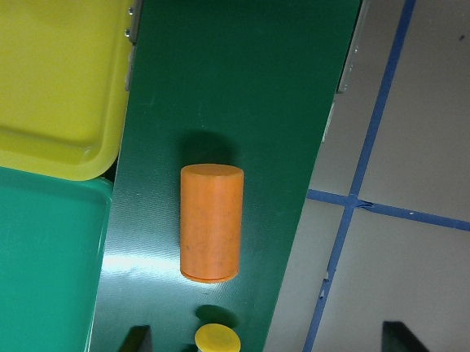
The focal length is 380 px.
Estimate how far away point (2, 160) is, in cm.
31.3
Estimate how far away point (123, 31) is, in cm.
30.1
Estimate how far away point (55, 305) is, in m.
0.38
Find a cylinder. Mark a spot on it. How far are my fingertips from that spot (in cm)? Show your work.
Where the fingertips would meet: at (264, 332), depth: about 16.0 cm
Cylinder: at (212, 187), depth: about 25.8 cm
Ahead = object depth - fingertip depth = 25.8 - 16.0 = 9.8 cm
Right of the fingertips: about -2.8 cm
Down from the fingertips: about -6.3 cm
Distance = sqrt(ahead^2 + right^2 + down^2) = sqrt(9.8^2 + (-2.8)^2 + (-6.3)^2) = 12.0 cm
